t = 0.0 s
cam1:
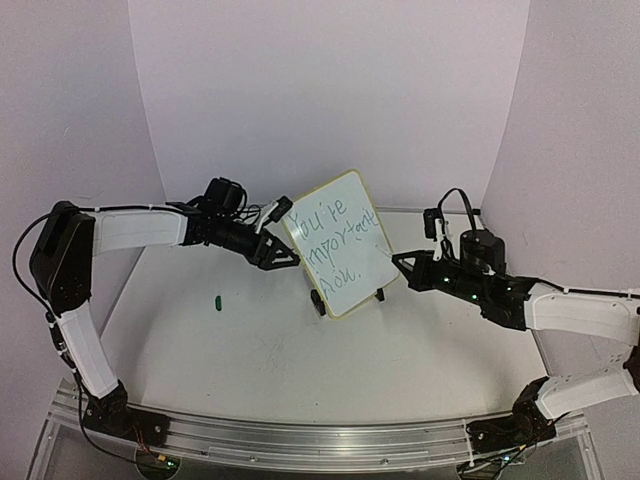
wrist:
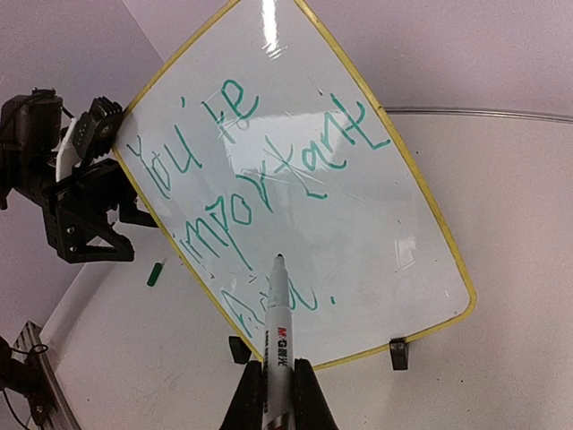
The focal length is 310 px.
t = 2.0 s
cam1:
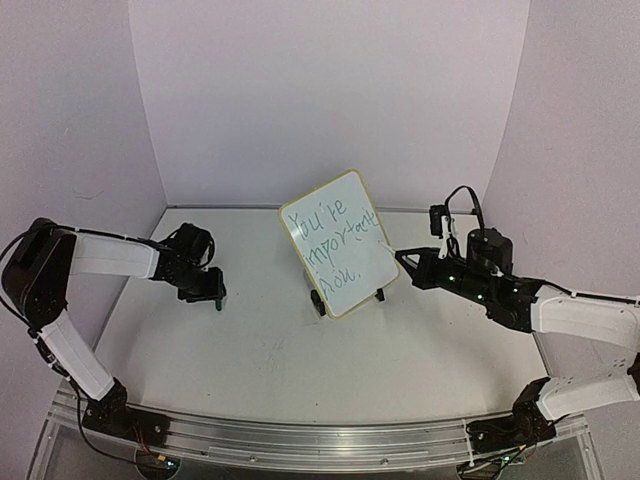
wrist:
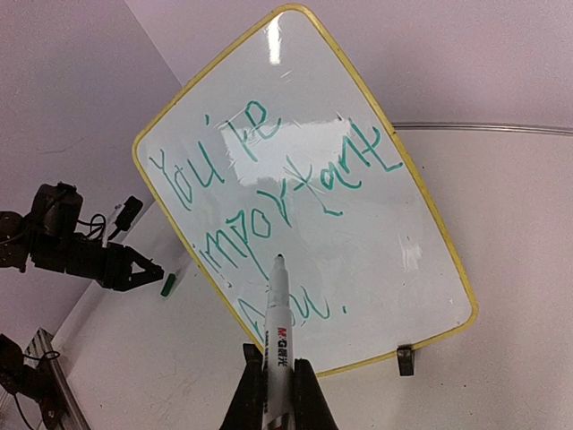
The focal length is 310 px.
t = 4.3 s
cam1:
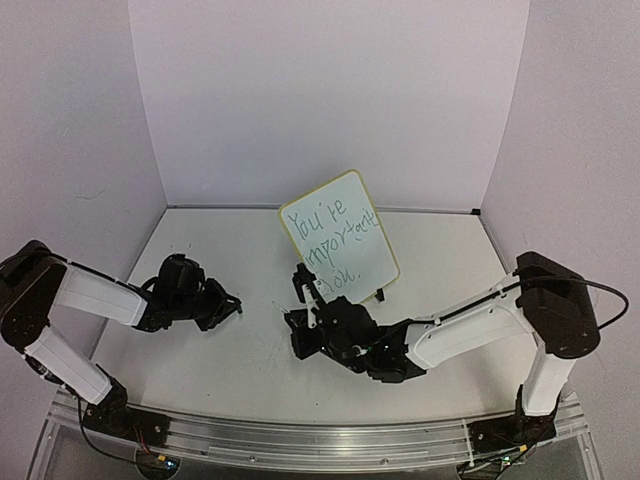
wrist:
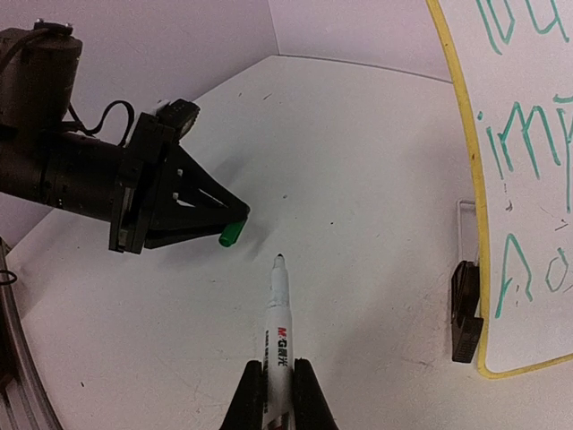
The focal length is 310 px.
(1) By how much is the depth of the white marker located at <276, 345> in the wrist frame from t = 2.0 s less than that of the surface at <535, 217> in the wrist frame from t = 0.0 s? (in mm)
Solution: 168
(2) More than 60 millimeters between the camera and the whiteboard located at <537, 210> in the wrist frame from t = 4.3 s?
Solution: yes
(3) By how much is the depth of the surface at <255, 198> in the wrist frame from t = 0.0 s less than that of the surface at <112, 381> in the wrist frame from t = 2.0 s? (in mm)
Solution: 182
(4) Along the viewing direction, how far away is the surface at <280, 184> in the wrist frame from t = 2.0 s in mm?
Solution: 235
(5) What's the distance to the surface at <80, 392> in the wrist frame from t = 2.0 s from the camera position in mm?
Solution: 418
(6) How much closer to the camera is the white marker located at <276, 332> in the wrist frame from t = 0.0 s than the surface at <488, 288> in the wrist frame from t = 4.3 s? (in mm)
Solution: 45
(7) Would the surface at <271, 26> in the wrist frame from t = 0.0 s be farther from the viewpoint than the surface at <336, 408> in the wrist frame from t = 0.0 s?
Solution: no
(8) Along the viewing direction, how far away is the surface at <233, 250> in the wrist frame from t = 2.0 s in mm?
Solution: 269
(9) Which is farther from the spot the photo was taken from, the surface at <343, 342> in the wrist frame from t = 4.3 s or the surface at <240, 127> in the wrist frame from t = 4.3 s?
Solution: surface at <240, 127> in the wrist frame from t = 4.3 s
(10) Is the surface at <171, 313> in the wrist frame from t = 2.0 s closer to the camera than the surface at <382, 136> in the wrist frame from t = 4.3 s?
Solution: no
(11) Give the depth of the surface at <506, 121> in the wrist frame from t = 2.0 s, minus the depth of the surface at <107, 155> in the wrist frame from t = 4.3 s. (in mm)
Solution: 237
